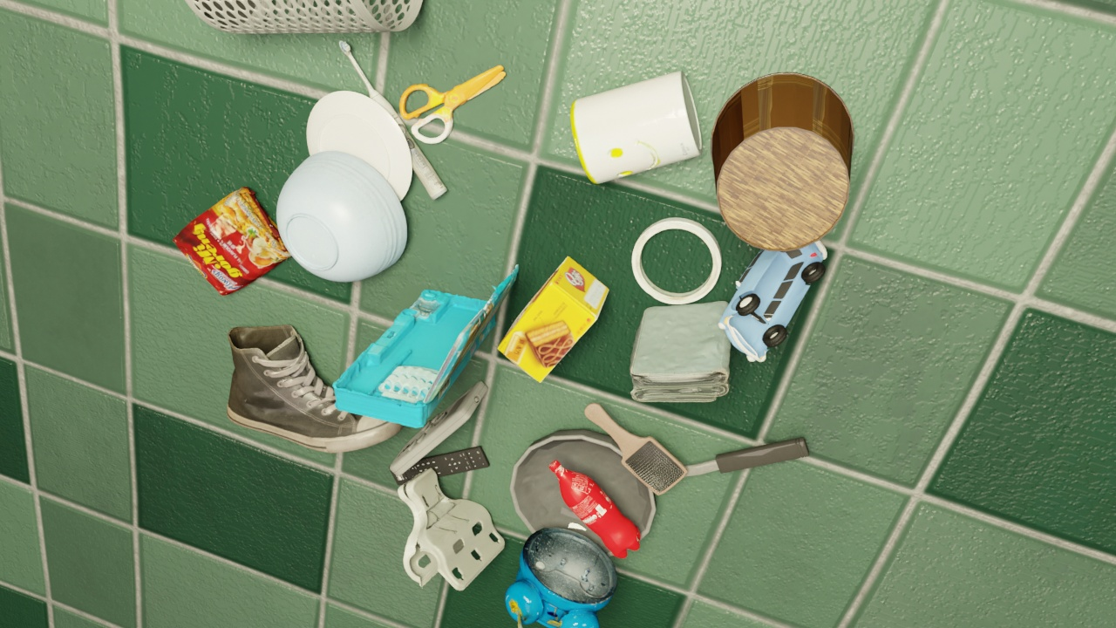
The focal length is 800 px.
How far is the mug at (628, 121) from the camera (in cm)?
75.5
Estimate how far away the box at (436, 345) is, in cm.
81.8
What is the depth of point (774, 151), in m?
0.628
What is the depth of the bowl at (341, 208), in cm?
87.1
